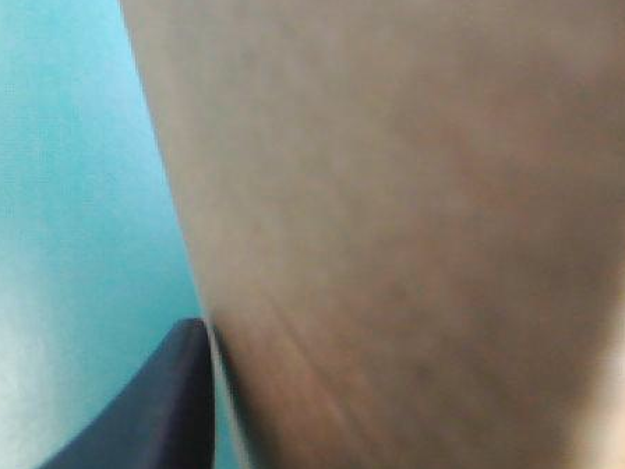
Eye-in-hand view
Prompt: What's the camera depth reading for pixel x=14, y=239 (inches)?
Response: 11.6 inches

Prompt: How far off is pixel x=106, y=52 from whoever took this picture (inches)?
Response: 11.9 inches

Prompt: In the actual world, pixel x=155, y=260 is how far from pixel x=96, y=303 (inches)?
Response: 1.2 inches

Prompt: Pixel x=36, y=194 is how far from pixel x=43, y=48 (inches)?
Response: 2.6 inches

Prompt: Tell me the distance from the viewpoint to pixel x=43, y=48. Give it in inches.
Response: 11.7 inches

Prompt: What distance is pixel x=36, y=194 from the camera at (inches)?
Response: 11.7 inches

